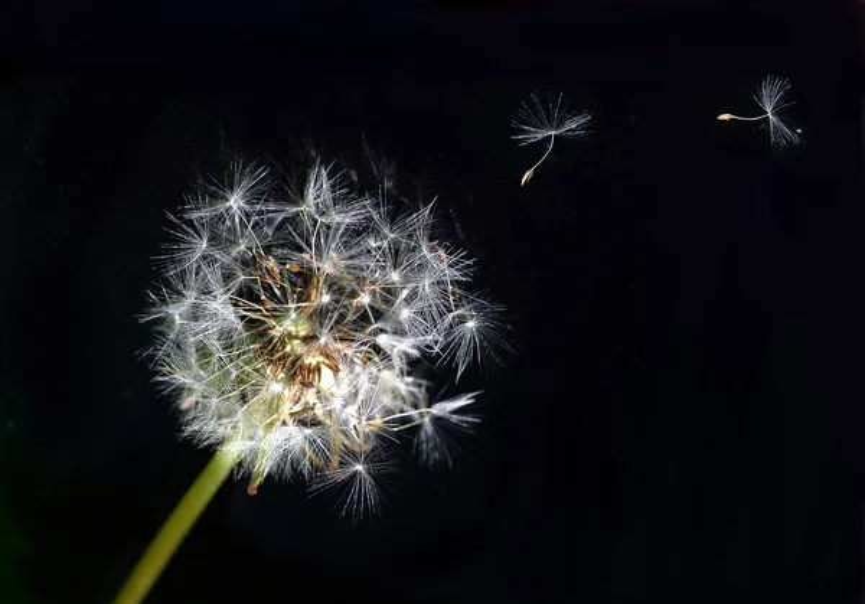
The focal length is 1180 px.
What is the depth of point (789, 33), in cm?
15.2
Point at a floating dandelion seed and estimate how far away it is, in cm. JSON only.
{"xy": [547, 126], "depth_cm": 15.1}
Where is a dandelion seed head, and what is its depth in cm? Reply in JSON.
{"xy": [313, 327], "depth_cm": 14.2}
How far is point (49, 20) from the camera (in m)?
0.152
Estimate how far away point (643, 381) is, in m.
0.156
